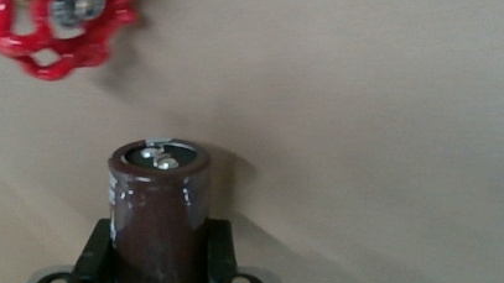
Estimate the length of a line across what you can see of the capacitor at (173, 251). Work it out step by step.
True size ≈ 2.7 cm
Opposite edges: (115, 251), (207, 251)
Apparent size = 207 - 115 = 92 px
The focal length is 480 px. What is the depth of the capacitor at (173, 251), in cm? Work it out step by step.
Depth = focal length × true size / apparent size = 480 × 2.7 / 92 = 14.1 cm
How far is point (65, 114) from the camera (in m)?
0.18
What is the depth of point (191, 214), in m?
0.14
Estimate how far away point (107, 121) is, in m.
0.17
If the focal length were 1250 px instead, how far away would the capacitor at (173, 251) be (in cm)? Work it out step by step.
Depth = focal length × true size / apparent size = 1250 × 2.7 / 92 = 36.7 cm
